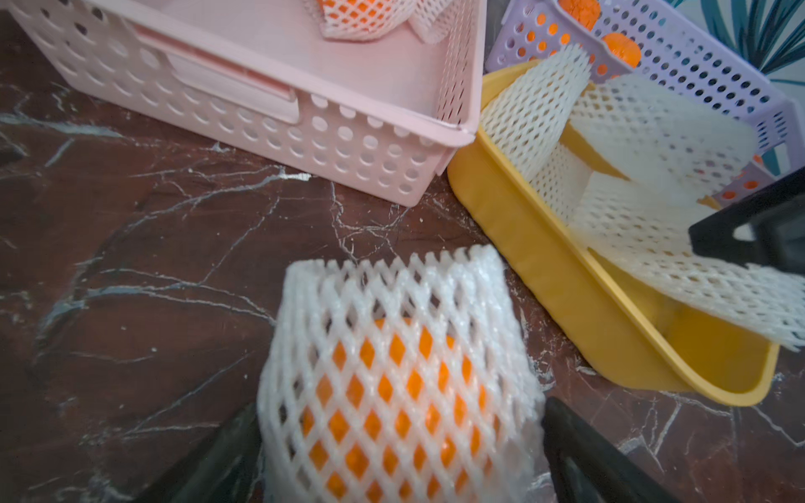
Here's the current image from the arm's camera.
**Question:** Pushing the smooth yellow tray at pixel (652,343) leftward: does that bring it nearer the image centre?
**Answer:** yes

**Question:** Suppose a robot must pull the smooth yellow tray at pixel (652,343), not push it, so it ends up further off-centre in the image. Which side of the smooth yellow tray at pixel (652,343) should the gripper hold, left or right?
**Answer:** right

